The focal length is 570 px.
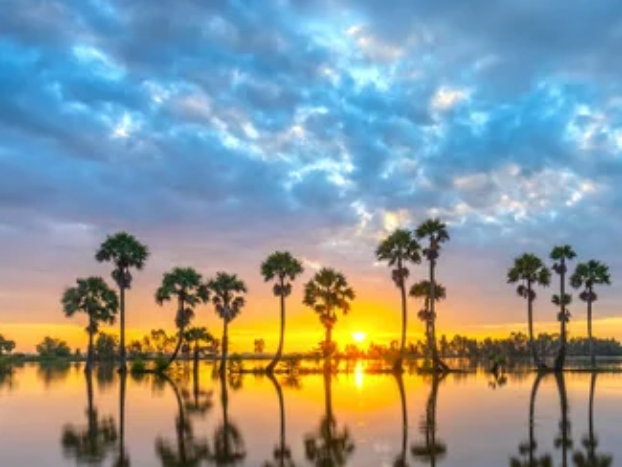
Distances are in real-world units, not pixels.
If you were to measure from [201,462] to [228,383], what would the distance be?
1368 inches

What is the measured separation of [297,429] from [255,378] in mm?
37925

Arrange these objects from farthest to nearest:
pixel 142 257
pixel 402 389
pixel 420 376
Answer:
pixel 142 257 > pixel 420 376 > pixel 402 389

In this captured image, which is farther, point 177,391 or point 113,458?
point 177,391

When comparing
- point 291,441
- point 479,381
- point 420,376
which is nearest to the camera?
point 291,441

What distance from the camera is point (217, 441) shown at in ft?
64.4

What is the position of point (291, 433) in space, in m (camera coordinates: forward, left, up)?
(21.08, 0.70, -7.55)

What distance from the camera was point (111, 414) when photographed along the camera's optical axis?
2801 centimetres

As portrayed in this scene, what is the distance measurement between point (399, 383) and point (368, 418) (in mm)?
22659

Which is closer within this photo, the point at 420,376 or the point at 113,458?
the point at 113,458

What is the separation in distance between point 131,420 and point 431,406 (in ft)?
49.3

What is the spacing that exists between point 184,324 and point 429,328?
3417cm

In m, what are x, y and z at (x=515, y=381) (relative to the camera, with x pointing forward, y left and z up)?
(50.01, -18.43, -13.43)

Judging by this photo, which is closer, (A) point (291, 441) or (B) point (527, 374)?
(A) point (291, 441)

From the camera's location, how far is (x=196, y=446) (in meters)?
18.5

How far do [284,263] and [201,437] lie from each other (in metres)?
54.6

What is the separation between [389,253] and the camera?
71643mm

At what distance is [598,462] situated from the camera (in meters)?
14.9

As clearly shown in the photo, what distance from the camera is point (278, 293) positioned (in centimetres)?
7519

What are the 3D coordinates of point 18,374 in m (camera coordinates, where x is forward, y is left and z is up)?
(78.95, 40.12, -19.54)

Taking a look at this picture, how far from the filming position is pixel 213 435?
2092 centimetres

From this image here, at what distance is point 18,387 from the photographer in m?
50.3

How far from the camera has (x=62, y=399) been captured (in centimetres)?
3784
